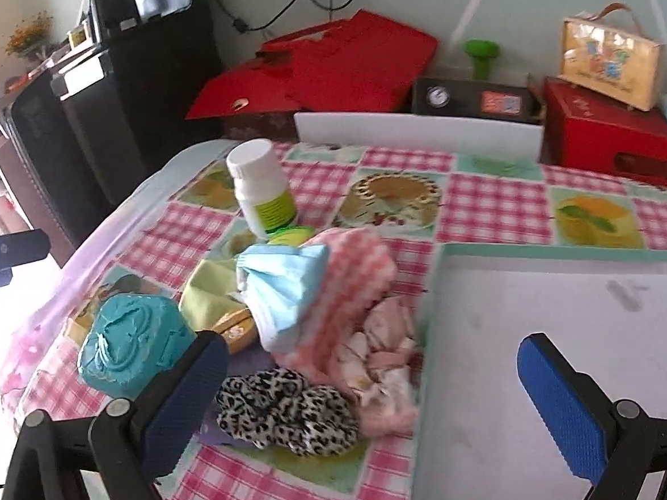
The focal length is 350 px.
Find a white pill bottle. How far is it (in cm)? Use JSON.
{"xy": [258, 185], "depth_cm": 32.8}
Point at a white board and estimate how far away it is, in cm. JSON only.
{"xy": [417, 134], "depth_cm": 51.6}
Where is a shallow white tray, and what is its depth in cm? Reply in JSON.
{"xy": [579, 314], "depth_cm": 25.3}
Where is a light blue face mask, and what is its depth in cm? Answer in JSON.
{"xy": [282, 279], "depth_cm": 22.4}
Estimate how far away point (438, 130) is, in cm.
50.3
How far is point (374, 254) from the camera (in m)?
0.289
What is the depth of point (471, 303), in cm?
28.1
